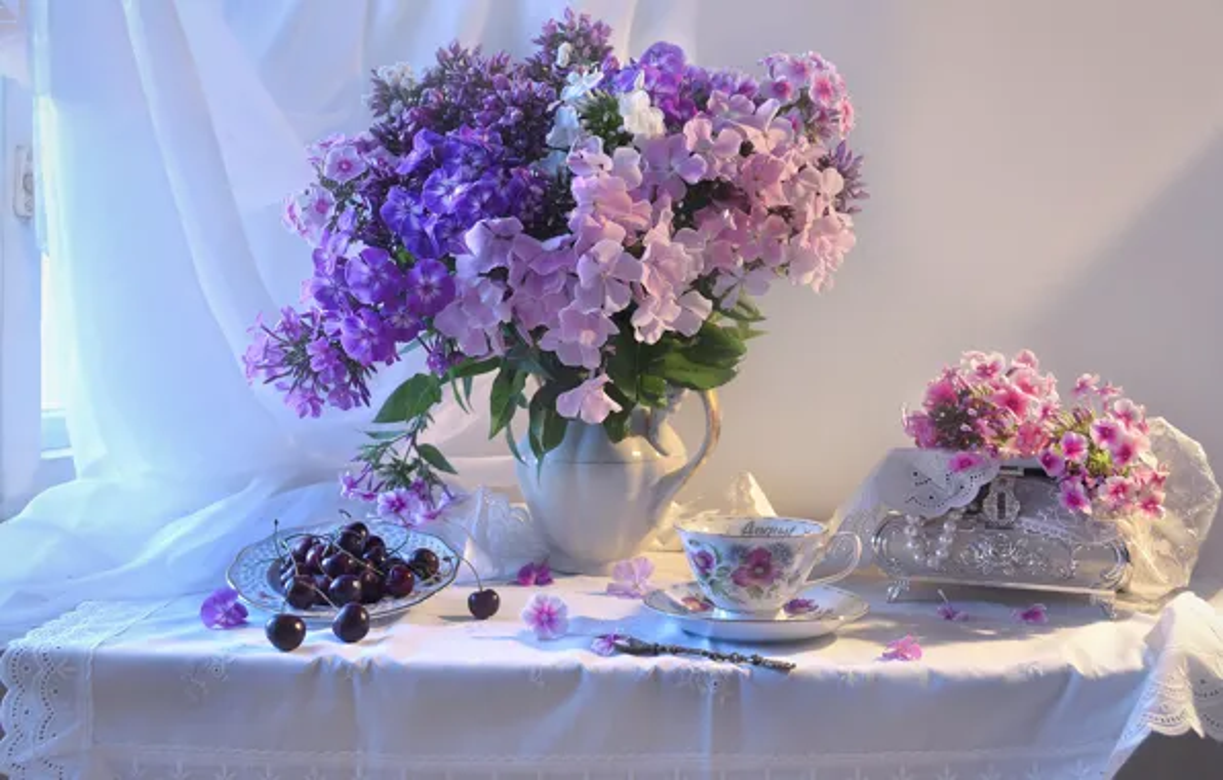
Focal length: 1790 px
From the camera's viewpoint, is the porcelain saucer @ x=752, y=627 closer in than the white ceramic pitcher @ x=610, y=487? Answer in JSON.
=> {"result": true}
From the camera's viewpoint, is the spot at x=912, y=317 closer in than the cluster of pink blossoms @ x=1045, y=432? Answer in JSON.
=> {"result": false}
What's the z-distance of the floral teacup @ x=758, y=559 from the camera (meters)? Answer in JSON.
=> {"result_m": 1.170}
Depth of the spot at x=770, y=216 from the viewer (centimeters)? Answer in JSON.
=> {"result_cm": 124.7}
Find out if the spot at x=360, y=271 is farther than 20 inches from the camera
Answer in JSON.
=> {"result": true}
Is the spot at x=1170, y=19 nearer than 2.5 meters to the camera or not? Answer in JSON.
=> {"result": true}
